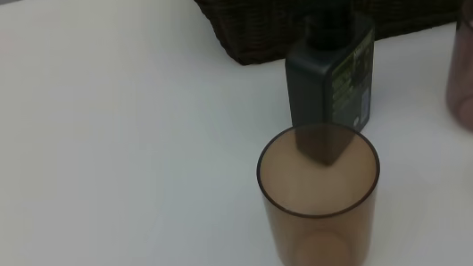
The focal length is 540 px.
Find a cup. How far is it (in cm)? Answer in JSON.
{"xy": [317, 170], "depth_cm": 36.7}
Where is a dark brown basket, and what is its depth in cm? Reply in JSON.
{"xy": [249, 6], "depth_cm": 46.0}
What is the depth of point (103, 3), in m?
0.616
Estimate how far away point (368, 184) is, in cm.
33.3
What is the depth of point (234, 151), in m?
0.462
